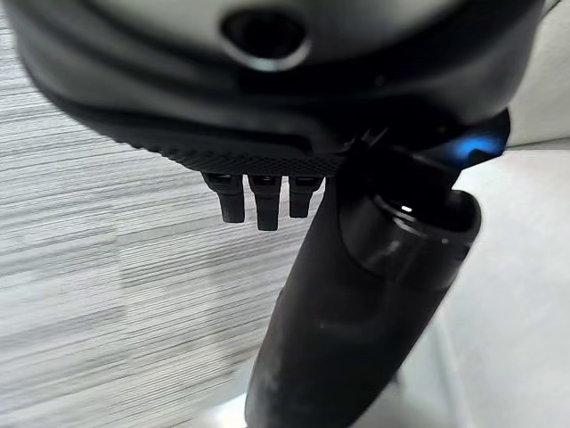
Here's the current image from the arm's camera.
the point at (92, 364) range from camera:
44.0cm
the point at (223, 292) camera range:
49.9cm
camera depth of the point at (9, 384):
41.2cm
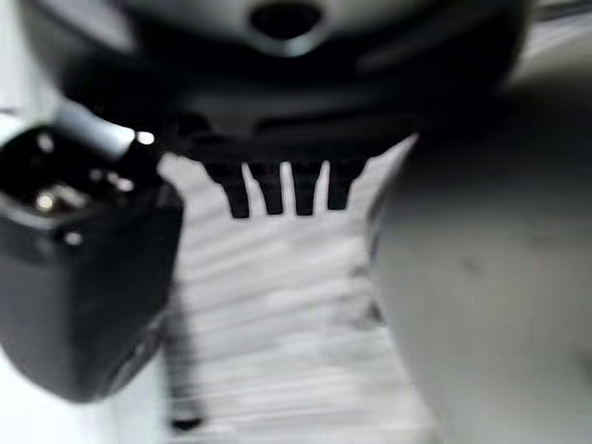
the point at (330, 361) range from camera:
64.4cm
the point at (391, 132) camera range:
6.5cm
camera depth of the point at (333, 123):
6.2cm
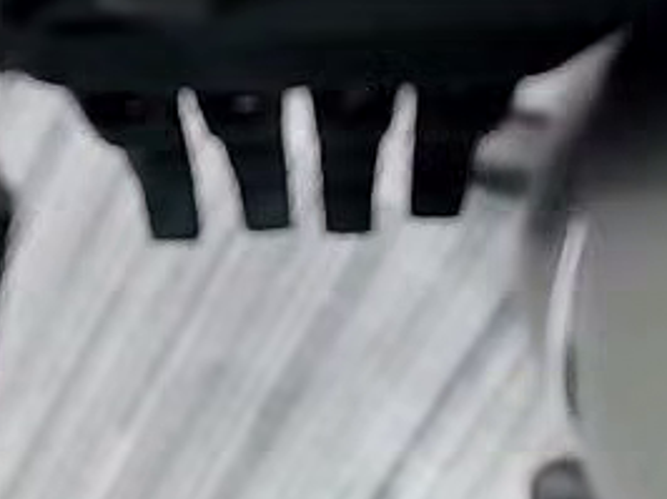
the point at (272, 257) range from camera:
66.6cm
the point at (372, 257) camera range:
63.6cm
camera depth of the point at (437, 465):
62.4cm
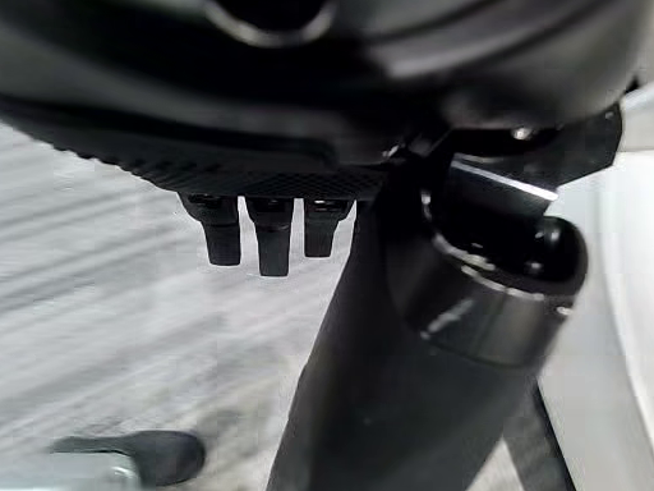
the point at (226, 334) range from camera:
56.5cm
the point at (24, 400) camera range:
48.8cm
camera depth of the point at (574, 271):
7.3cm
